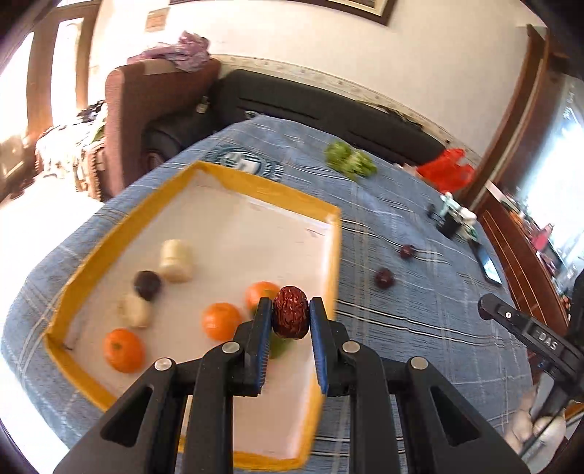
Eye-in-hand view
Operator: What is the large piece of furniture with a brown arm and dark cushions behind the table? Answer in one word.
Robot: Sofa
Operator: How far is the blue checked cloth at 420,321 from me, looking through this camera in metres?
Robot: Roughly 0.259 m.
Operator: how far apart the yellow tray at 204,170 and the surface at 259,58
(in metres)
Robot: About 1.632 m, straight-line.
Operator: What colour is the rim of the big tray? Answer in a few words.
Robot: Yellow-orange
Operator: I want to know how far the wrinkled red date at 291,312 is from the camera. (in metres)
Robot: The camera is 0.105 m from the wrinkled red date at 291,312.
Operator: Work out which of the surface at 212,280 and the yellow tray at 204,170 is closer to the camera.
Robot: The surface at 212,280 sits closer.
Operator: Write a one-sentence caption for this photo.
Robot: A black gripper holds a wrinkled, dark red item above a cloth-covered table with a tray of assorted produce.
